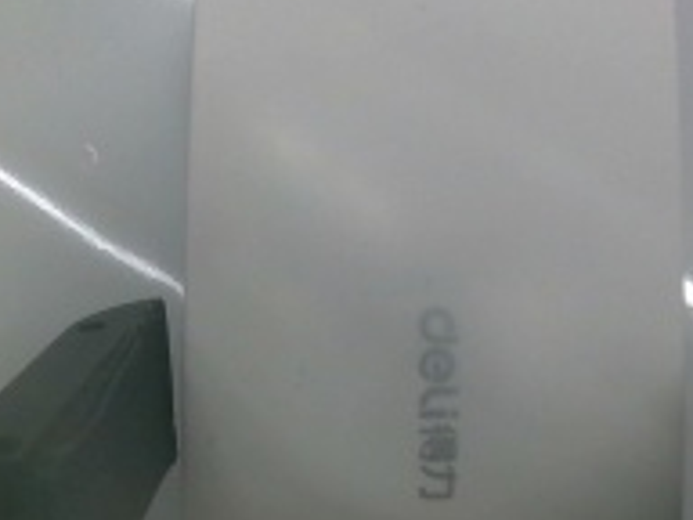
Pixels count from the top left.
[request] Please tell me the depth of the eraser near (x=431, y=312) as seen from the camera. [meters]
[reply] 0.087
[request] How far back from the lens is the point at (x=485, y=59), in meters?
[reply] 0.091
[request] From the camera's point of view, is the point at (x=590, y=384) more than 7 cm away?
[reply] Yes.
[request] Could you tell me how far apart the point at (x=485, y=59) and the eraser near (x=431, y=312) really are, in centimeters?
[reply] 3.0
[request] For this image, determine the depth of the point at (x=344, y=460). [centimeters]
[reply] 8.5
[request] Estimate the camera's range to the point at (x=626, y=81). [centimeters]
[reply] 9.1
